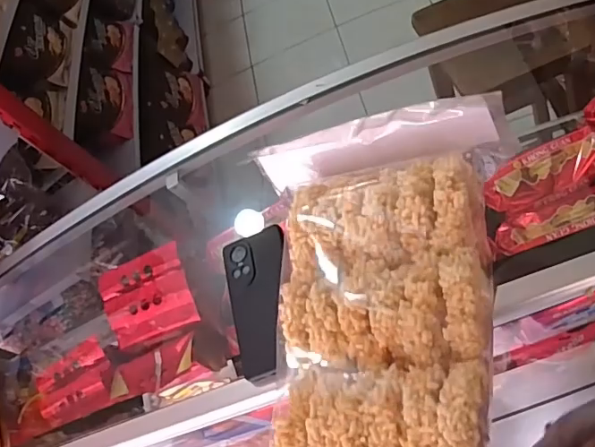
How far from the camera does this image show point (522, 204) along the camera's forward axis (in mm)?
620

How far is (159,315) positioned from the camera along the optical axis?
687 mm

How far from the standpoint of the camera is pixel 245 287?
0.610m

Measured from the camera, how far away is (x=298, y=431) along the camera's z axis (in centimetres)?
32.4

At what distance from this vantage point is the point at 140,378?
660mm

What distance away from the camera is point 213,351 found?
0.680 metres
